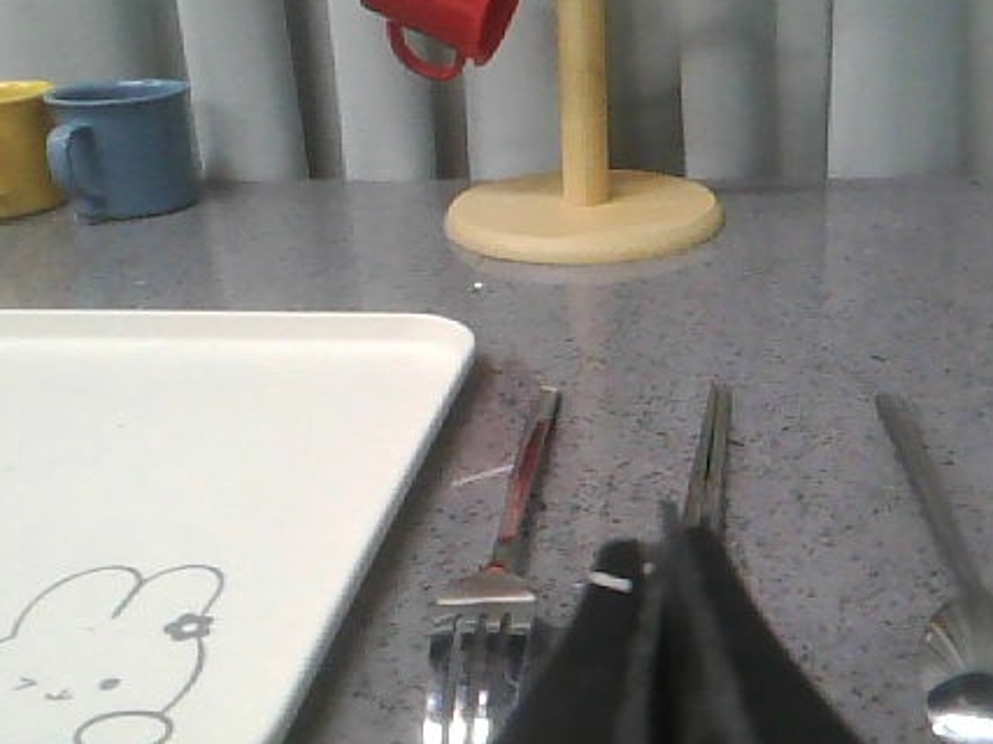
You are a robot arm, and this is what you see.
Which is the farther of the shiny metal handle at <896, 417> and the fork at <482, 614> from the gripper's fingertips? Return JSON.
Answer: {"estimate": "shiny metal handle"}
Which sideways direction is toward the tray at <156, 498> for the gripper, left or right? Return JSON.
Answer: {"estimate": "left"}
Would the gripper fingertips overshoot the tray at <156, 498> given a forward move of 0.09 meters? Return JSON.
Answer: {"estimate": false}
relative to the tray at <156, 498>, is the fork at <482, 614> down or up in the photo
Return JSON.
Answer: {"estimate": "down"}
